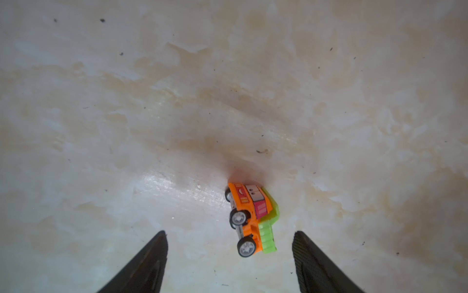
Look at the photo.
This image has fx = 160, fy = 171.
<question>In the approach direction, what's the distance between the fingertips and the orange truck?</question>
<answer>13 mm</answer>
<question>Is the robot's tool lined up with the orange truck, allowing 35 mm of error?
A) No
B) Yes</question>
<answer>B</answer>
